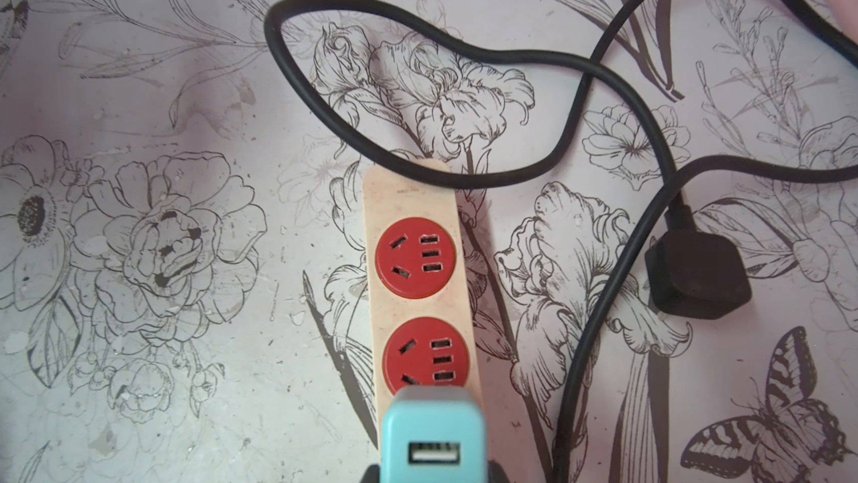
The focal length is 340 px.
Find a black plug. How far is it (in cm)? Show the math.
Position in the image: (697, 272)
Edges: (664, 311), (723, 237)
Size in pixels = sqrt((723 - 664)**2 + (311 - 237)**2) = 95 px
Actual size ~ 4.2 cm
Distance from the camera = focal length * actual size / size in pixels = 340 * 4.2 / 95 = 15.0 cm
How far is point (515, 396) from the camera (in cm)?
17.4
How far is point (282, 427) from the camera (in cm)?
16.9
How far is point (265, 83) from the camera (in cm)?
21.4
